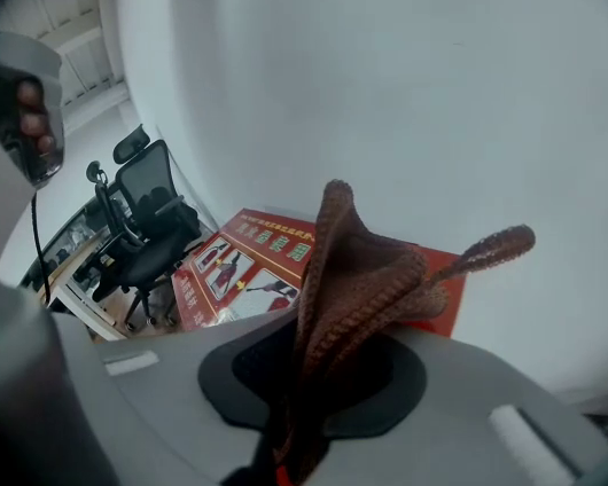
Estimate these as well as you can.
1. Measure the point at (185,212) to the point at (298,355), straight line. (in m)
Between the point at (185,212) and the point at (298,355), the distance is 1.010 metres.
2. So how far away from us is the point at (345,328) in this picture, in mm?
The point at (345,328) lies at roughly 70 millimetres from the camera.
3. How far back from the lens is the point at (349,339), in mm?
The distance from the camera to the point at (349,339) is 71 millimetres.
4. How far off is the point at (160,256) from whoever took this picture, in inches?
The point at (160,256) is at a depth of 28.4 inches.
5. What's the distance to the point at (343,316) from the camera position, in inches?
The point at (343,316) appears at a camera distance of 2.8 inches.
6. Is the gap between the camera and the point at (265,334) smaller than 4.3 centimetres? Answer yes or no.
No.
